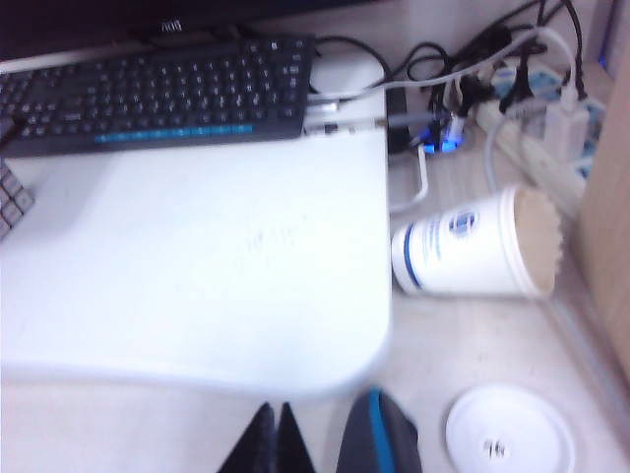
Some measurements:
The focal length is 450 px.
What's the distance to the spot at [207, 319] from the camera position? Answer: 29.8 centimeters
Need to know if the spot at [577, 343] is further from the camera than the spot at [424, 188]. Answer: nope
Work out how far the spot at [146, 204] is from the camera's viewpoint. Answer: 40.9 centimeters
